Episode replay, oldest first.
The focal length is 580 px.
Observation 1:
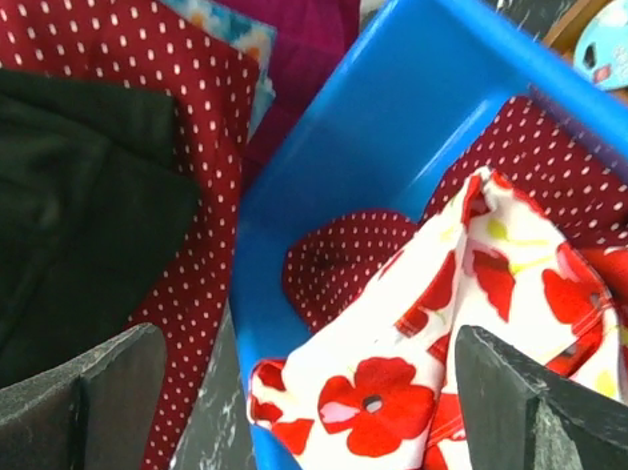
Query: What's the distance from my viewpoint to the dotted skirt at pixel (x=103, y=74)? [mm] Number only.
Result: 362
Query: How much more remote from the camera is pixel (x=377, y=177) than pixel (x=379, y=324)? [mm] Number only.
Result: 235
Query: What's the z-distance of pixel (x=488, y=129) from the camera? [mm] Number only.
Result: 439
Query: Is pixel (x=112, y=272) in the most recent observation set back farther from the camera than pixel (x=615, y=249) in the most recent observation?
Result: Yes
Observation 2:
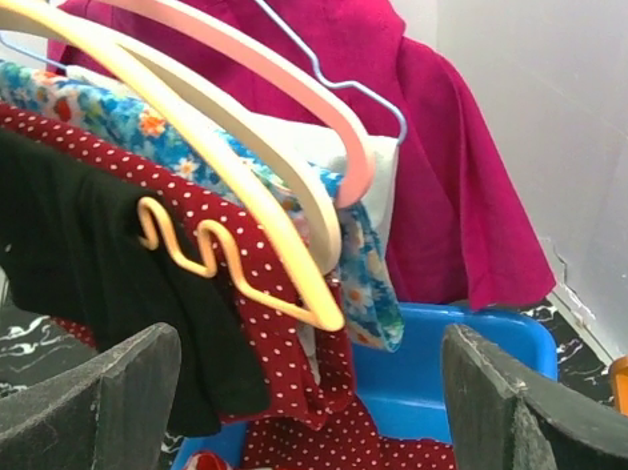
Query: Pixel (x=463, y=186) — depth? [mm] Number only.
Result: 470
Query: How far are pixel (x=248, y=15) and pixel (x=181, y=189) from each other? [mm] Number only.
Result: 235
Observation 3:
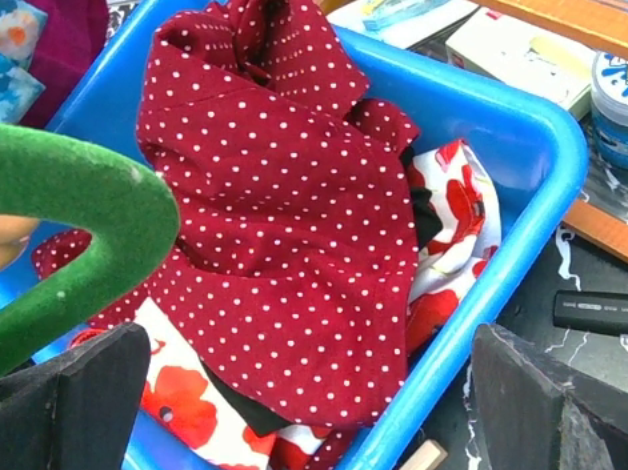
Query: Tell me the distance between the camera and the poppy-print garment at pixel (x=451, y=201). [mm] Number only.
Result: 388
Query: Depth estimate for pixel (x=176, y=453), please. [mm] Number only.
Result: 356
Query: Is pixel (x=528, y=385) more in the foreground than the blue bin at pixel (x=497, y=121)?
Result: Yes
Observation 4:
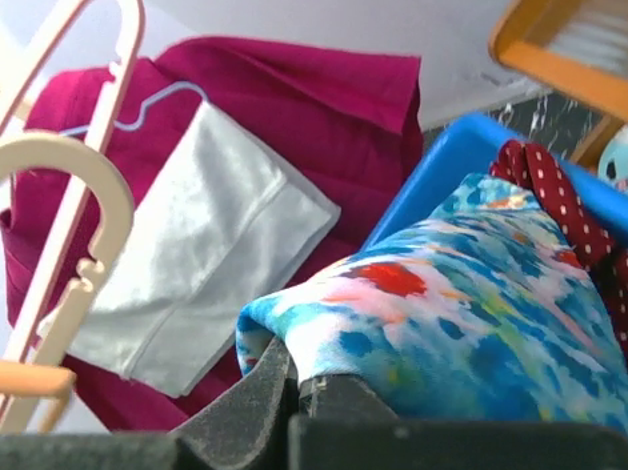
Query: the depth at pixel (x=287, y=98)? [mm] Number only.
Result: 569
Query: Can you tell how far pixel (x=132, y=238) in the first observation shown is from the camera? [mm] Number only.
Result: 365
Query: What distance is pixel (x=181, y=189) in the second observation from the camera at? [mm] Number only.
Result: 296
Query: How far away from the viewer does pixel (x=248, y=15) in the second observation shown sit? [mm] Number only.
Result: 474
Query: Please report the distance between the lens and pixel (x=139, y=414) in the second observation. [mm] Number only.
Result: 118
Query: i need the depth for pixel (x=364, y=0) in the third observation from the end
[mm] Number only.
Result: 457
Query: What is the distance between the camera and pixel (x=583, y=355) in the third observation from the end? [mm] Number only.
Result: 653
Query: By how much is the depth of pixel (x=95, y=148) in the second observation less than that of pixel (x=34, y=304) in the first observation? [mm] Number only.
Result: 55
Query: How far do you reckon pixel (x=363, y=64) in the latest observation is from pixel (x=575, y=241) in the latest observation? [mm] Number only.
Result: 295
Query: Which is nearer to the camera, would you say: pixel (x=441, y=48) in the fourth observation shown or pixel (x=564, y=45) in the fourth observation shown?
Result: pixel (x=564, y=45) in the fourth observation shown
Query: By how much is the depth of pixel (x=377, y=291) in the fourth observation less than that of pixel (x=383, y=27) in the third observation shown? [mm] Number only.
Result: 361
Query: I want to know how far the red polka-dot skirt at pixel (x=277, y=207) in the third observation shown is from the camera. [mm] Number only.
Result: 358
